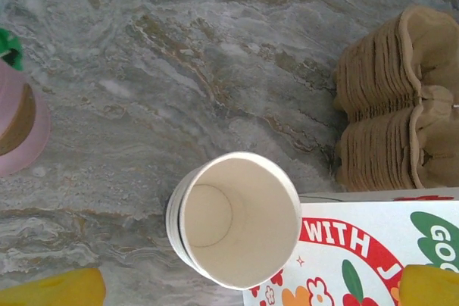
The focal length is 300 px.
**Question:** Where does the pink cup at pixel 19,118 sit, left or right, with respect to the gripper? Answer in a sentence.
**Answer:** The side of the gripper that the pink cup at pixel 19,118 is on is the left.

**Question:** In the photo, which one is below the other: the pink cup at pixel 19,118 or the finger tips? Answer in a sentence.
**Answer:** The finger tips appear below the pink cup at pixel 19,118 in the photo.

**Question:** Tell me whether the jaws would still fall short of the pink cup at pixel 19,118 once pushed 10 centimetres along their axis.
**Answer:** Yes

